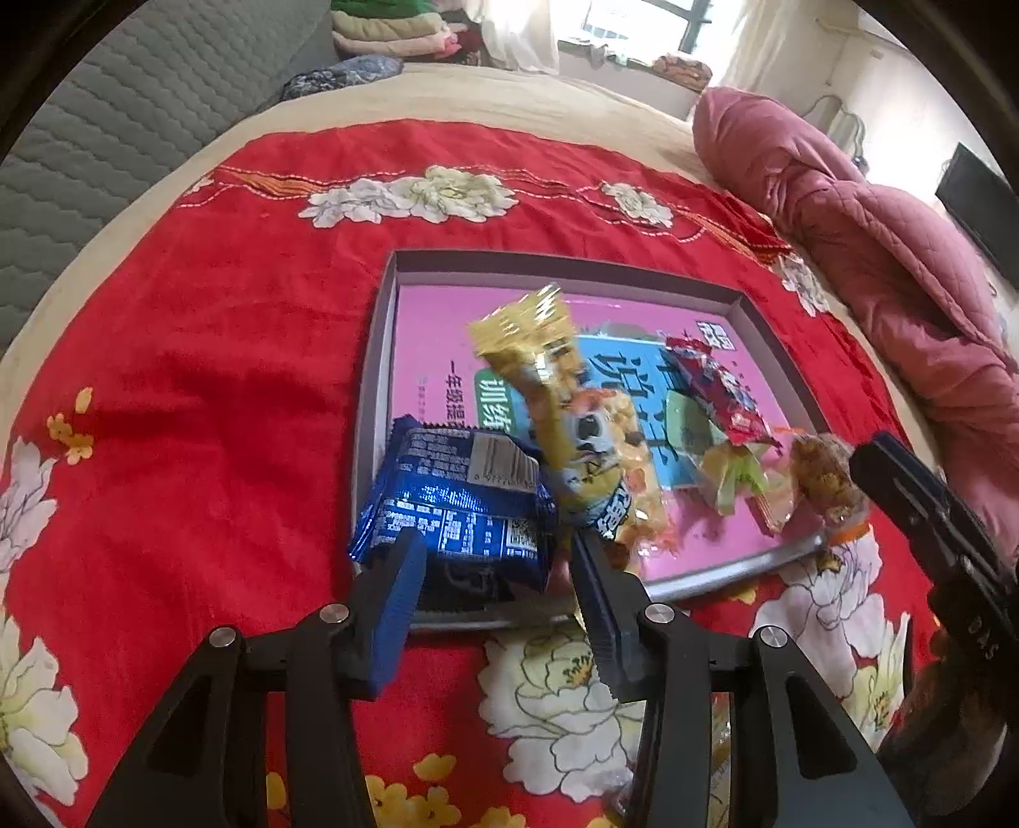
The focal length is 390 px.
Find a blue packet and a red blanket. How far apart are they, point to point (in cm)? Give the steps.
Blue packet: pixel (472, 490), depth ≈ 14.0 cm
Red blanket: pixel (175, 501), depth ≈ 14.7 cm
Offset across the image ≈ 15.7 cm
Depth offset = 14.7 - 14.0 = 0.7 cm
Straight-line distance = √(offset across the image² + depth offset²) = √(15.7² + 0.7²) = 15.7 cm
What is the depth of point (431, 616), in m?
0.127
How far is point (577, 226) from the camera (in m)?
0.329
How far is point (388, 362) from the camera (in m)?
0.214
